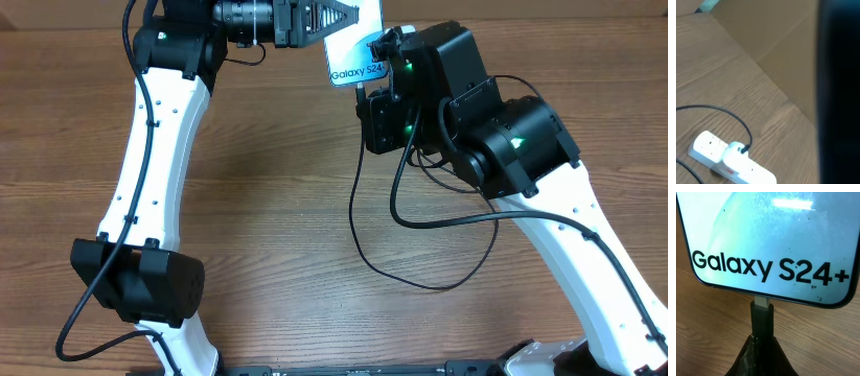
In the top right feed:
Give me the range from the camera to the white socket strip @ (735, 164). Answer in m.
around 0.575 metres
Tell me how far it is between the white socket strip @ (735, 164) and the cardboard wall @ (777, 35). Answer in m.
around 0.478 metres
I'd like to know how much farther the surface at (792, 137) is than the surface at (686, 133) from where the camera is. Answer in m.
around 0.237 metres
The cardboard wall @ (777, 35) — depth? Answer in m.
around 0.916 metres
